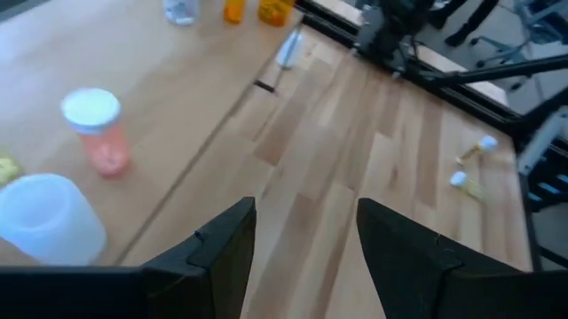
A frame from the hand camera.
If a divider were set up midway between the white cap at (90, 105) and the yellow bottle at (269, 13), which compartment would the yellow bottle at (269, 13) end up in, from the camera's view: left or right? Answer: Right
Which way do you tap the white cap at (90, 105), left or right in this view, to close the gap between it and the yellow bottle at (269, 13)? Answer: Right
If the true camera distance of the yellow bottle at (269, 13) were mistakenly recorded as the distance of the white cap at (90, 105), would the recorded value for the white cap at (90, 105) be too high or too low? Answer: Too high
